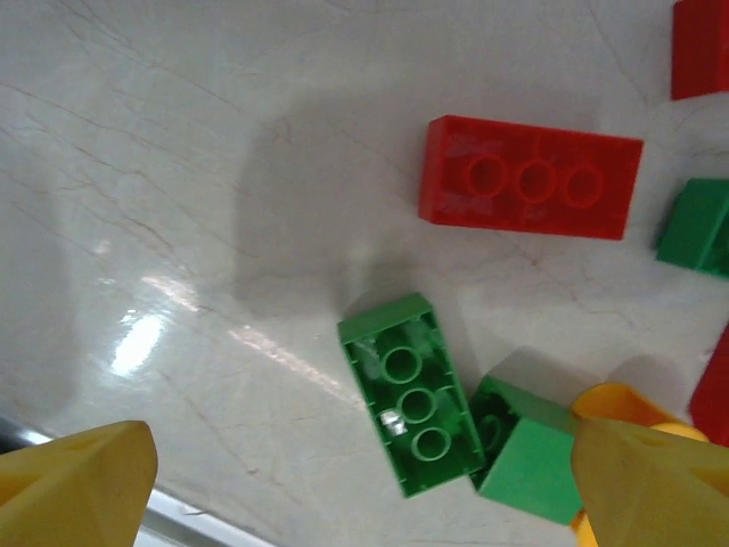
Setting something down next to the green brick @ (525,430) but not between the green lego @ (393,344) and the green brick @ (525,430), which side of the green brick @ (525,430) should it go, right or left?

right

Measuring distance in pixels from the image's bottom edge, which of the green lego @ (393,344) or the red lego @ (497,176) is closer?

the green lego

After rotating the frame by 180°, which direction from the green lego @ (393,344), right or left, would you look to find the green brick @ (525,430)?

left

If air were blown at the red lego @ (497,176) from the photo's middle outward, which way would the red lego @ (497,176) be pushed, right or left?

right

